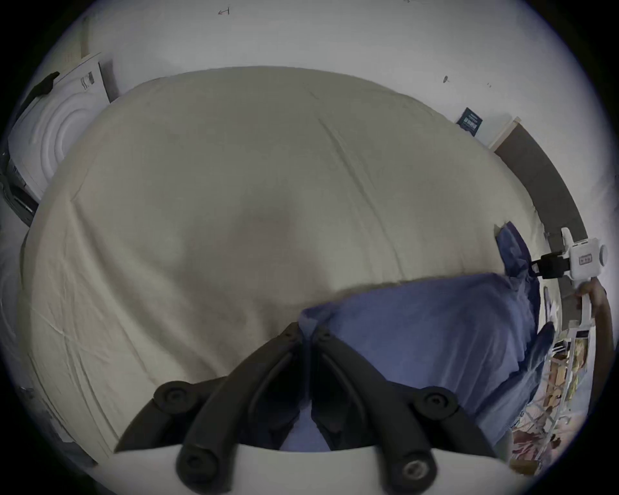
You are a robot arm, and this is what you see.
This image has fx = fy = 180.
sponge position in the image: sponge not visible
blue shirt pixel: (419,334)
